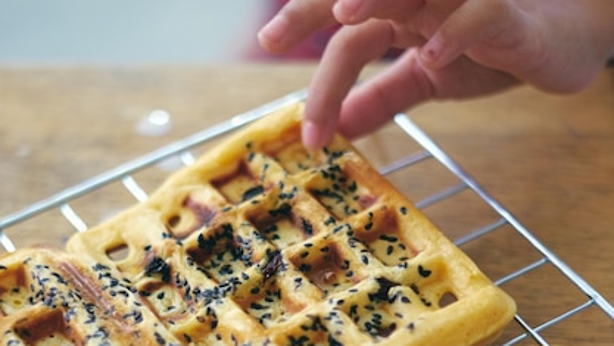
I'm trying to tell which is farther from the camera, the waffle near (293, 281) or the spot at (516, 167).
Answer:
The spot at (516, 167).
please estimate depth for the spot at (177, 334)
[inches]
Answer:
19.8 in.
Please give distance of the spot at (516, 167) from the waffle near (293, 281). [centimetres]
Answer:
12.7 cm.
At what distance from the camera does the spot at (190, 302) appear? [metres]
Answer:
0.511 m.
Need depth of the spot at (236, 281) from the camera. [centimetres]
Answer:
51.0 cm.
